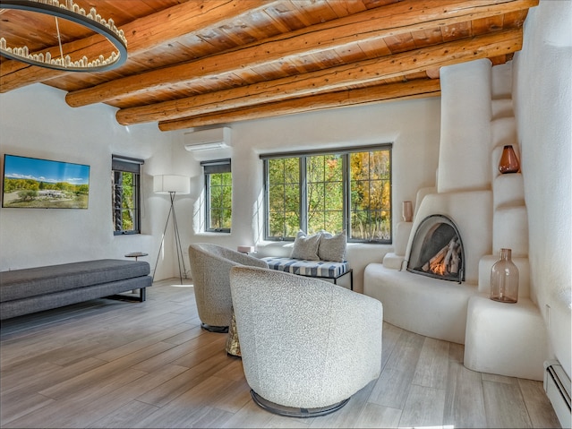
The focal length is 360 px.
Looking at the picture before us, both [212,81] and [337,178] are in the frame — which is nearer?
[212,81]

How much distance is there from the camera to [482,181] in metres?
3.55

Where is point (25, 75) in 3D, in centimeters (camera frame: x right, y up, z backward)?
(-269, 143, -369)

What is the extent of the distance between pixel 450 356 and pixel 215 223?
4.45 meters

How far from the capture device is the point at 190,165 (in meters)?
6.32

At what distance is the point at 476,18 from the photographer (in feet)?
8.66

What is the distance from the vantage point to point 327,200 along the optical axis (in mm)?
5372

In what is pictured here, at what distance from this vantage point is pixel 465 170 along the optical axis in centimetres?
362

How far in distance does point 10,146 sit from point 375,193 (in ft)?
15.0

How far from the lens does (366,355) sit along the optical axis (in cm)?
209

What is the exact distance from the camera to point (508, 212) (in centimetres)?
304

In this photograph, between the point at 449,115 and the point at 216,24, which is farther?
the point at 449,115

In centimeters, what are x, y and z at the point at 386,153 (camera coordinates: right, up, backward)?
(140, 85, -499)

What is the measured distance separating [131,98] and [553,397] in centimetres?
547

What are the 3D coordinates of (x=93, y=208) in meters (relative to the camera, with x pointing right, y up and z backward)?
(-2.74, 0.09, -5.09)

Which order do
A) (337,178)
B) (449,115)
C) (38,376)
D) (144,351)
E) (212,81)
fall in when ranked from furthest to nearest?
(337,178), (212,81), (449,115), (144,351), (38,376)

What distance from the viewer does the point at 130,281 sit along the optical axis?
4.45 meters

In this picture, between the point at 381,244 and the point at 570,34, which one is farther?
the point at 381,244

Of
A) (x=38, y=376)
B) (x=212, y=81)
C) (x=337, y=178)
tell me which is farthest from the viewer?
(x=337, y=178)

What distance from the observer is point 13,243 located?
419cm

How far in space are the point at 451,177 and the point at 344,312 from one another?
2430mm

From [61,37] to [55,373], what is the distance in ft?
9.57

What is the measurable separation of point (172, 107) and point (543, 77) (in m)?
4.30
